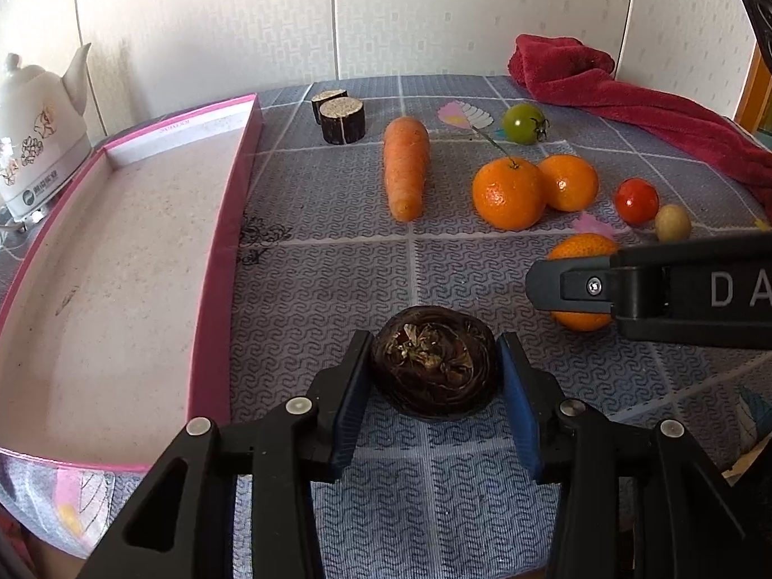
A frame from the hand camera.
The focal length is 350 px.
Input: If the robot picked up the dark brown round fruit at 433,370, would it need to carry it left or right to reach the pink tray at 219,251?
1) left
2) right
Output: 1
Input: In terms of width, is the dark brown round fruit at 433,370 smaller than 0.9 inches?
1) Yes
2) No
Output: 2
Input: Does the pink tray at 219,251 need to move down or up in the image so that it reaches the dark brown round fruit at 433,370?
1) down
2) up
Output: 1
